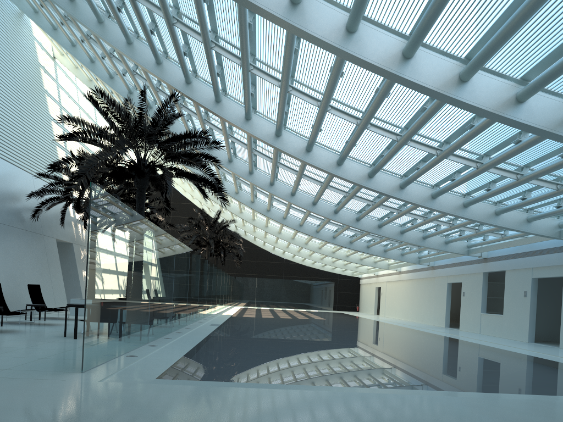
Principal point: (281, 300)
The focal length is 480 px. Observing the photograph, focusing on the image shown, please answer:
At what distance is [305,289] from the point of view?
142 feet

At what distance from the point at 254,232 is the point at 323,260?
5.88m

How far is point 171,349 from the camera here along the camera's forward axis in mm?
10018

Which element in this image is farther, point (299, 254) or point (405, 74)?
point (299, 254)

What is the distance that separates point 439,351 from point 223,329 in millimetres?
7021

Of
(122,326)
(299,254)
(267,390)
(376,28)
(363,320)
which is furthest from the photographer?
(299,254)

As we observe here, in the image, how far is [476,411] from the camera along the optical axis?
5.52 m

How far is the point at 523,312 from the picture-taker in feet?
56.2

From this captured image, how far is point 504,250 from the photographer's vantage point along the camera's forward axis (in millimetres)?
18570

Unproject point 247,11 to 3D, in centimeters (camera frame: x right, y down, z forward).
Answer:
(-60, -501, 833)

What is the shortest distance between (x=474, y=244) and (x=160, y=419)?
17.6 meters

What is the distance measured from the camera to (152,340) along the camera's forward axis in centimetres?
1097

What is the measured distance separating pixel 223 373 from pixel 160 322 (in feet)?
16.3

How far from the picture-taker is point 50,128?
22.8 m

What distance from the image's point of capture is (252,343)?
12.2 m

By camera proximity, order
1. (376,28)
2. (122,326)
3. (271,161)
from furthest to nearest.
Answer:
(271,161) → (122,326) → (376,28)

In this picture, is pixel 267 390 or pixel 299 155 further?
pixel 299 155

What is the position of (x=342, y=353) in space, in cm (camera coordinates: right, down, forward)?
(139, 122, 1095)

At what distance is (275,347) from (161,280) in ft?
10.6

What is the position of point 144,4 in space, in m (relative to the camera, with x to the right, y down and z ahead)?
(-2.96, -6.41, 10.37)

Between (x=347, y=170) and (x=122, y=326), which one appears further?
(x=347, y=170)

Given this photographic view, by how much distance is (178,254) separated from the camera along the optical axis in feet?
46.0

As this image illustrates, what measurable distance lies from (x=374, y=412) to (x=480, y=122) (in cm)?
621
